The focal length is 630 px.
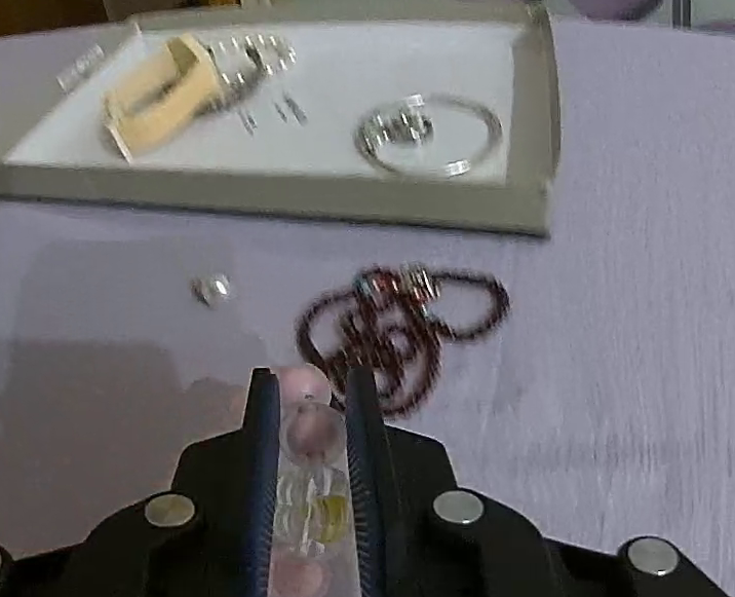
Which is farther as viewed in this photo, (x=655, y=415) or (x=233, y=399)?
(x=233, y=399)

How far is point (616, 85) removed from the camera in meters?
0.330

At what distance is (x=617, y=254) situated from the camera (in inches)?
9.45

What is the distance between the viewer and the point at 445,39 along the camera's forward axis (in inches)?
14.82

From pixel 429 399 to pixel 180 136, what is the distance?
21.5 cm

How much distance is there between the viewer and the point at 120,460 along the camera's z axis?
0.196 metres

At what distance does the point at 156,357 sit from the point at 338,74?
0.704ft

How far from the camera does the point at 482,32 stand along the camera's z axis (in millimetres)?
371

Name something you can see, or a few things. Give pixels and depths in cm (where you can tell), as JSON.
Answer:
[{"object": "tray", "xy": [264, 200], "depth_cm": 26.5}, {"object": "pink bead bracelet", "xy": [310, 445]}]

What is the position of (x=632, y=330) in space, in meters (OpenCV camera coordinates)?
(0.095, 0.013, 0.213)

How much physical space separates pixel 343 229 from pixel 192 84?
0.135 metres

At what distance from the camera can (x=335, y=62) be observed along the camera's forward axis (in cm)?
37.2

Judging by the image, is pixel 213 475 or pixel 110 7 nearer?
pixel 213 475

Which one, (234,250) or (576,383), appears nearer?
(576,383)

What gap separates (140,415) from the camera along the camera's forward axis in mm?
208

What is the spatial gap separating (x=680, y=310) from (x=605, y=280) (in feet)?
0.106

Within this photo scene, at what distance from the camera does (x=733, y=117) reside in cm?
29.9

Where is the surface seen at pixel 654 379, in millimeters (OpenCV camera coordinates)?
(97, 29, 198)
